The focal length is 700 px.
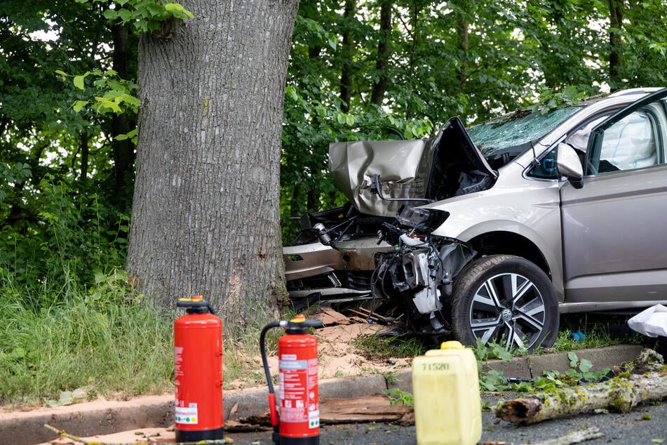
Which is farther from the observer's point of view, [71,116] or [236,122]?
[71,116]

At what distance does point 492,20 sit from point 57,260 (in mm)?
7957

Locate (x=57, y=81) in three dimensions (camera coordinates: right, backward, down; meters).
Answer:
(-3.31, -8.42, -1.70)

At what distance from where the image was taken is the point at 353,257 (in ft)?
20.2

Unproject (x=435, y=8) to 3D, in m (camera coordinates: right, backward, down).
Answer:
(1.70, -11.67, -3.57)

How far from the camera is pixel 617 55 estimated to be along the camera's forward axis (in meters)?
13.1

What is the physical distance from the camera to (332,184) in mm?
9898

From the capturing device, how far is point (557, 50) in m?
12.7

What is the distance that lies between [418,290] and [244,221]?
4.57 ft

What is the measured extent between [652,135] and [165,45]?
157 inches

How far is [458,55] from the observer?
1209cm

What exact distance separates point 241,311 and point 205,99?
5.29ft

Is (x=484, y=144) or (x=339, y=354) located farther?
(x=484, y=144)

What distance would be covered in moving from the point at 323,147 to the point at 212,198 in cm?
442

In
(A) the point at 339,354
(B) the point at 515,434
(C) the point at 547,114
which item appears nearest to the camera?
(B) the point at 515,434

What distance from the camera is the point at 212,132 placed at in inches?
207

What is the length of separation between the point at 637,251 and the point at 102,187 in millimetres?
7408

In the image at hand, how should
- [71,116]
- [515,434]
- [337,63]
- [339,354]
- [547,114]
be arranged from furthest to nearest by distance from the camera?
[337,63]
[71,116]
[547,114]
[339,354]
[515,434]

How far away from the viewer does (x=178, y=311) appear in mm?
5102

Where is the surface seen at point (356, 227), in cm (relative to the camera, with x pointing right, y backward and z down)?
(22, -670, 4)

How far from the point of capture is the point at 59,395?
4.16m

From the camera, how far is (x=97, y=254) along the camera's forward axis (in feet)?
23.5

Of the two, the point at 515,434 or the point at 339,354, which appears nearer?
the point at 515,434
